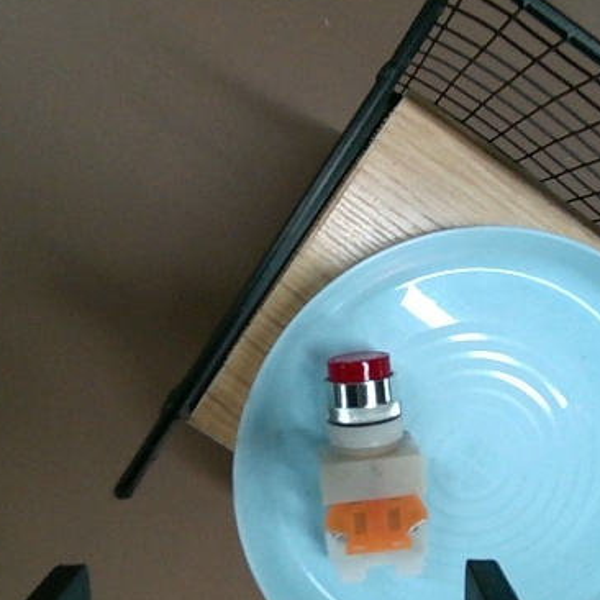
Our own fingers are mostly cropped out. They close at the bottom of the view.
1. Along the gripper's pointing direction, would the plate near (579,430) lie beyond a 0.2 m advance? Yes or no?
No.
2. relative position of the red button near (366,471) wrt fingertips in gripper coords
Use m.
Approximately 0.026 m to the right, 0.011 m up and 0.056 m forward.
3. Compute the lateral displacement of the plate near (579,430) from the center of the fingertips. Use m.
0.113 m to the right.
